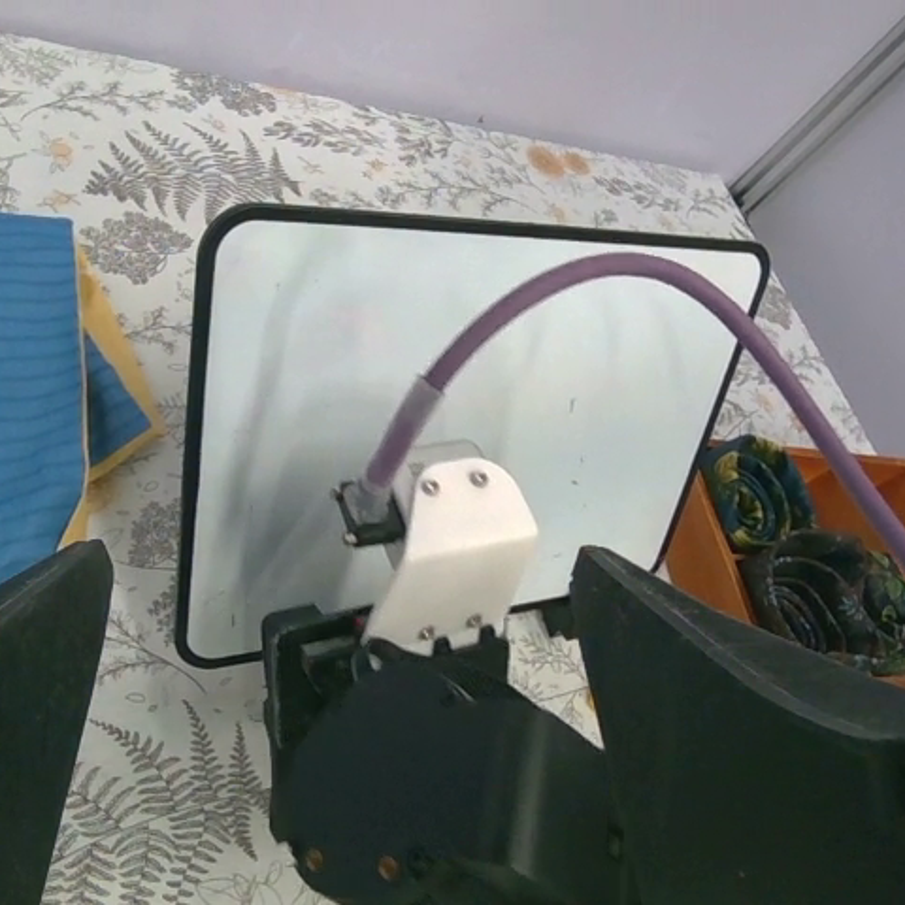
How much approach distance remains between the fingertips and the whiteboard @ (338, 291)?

0.170 metres

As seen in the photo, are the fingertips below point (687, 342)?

yes

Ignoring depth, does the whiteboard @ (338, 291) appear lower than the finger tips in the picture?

no

